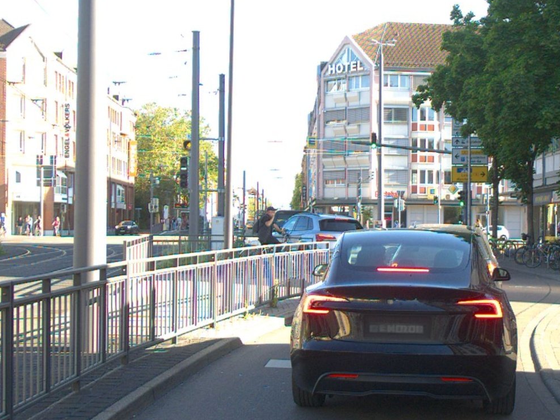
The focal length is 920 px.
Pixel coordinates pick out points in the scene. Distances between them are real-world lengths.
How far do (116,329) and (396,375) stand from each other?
118 inches

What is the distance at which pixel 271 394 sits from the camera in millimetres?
8145

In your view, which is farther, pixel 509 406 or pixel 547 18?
pixel 547 18

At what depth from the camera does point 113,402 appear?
23.5 feet

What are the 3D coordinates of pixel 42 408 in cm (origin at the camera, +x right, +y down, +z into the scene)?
(-174, 140, 691)

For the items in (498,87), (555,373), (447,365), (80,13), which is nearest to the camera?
(447,365)

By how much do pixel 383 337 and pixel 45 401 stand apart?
261 cm

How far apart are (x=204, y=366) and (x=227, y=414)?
216 centimetres

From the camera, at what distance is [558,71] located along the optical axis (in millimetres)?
28211

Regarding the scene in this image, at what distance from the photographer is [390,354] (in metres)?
6.80

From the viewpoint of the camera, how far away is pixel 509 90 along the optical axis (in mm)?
27363

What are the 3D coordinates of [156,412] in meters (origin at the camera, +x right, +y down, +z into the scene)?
(-0.97, 1.53, 7.38)

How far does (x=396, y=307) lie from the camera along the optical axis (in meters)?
6.79

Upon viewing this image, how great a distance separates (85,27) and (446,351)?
5389mm

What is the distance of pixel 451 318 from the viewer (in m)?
6.88

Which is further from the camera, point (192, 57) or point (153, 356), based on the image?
point (192, 57)

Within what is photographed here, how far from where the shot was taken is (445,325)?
6.77 meters

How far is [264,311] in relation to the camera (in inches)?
535

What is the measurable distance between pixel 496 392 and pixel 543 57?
81.6 ft

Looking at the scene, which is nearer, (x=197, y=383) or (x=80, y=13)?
(x=197, y=383)

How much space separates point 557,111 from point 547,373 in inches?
758

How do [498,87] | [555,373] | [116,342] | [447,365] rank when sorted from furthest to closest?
[498,87], [555,373], [116,342], [447,365]

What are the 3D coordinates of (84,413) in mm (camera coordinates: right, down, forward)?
(-1403, 1398, 6720)
